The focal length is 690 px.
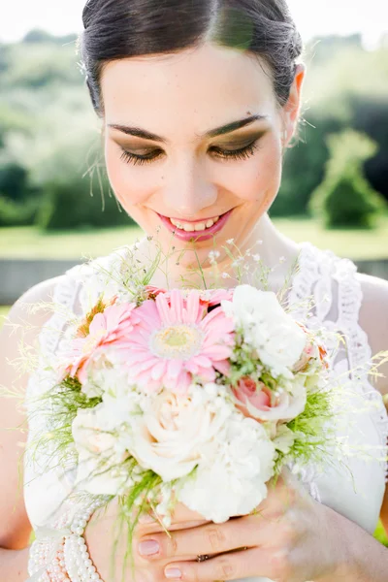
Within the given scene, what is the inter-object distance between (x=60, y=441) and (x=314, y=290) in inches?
49.5

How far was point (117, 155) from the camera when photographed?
2049mm

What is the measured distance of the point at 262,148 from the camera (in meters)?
2.02

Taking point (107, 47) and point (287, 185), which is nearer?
point (107, 47)

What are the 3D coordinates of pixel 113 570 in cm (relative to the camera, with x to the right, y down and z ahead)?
(-15, 53, 131)

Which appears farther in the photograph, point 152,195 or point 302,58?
point 302,58

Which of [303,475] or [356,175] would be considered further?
[356,175]

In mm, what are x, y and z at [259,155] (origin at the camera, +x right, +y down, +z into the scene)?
(191, -395, 2014)

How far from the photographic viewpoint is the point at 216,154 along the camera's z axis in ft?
6.44

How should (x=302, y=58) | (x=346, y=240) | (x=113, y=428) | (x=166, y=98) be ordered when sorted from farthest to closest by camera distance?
1. (x=346, y=240)
2. (x=302, y=58)
3. (x=166, y=98)
4. (x=113, y=428)

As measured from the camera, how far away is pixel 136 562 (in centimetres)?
163

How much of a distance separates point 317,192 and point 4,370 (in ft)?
77.4

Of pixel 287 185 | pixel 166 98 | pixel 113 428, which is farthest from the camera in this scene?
pixel 287 185

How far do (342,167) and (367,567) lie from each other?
23.6m

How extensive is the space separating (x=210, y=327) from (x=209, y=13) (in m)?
0.98

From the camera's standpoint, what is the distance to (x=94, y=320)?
1.45 m

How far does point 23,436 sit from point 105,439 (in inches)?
44.1

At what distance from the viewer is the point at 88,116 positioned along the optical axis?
2992mm

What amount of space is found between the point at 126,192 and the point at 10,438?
0.93 metres

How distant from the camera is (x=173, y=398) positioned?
1311 mm

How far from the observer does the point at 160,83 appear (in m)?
1.85

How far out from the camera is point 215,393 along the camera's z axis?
1277mm

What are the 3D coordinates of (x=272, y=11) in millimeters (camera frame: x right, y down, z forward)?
(235, -841, 2072)
